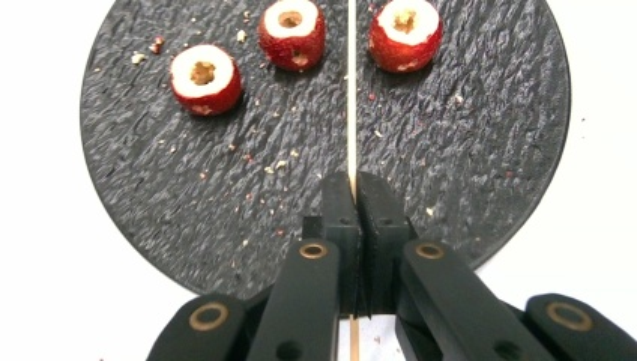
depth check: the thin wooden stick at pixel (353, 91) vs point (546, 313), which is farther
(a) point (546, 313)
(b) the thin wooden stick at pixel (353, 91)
b
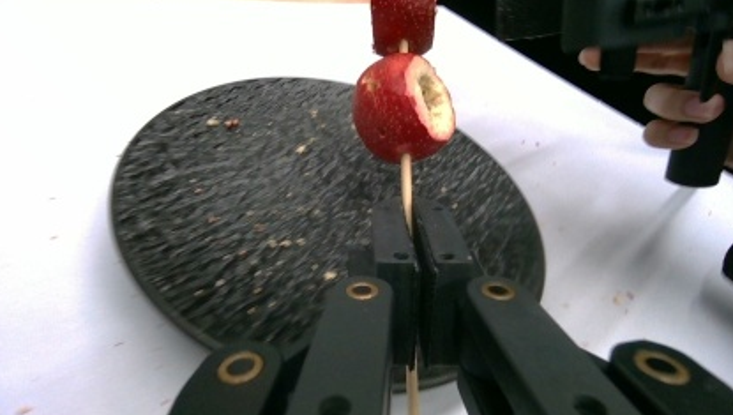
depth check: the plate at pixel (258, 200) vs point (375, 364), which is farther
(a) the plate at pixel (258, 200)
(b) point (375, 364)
a
